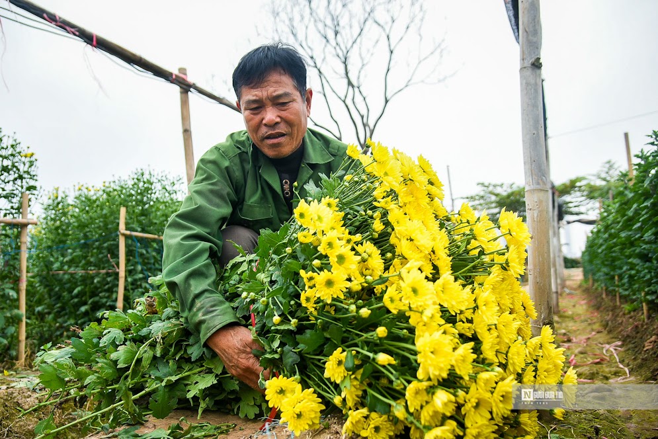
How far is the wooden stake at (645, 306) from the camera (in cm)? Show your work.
Opposite edges: (643, 290), (646, 321)
Actual size: about 33.5 cm
Size in the image = sqrt((646 - 643)^2 + (321 - 290)^2) = 31 px
Focal length: about 410 px
Depth = focal length * actual size / size in the image = 410 * 33.5 / 31 = 443.1 cm
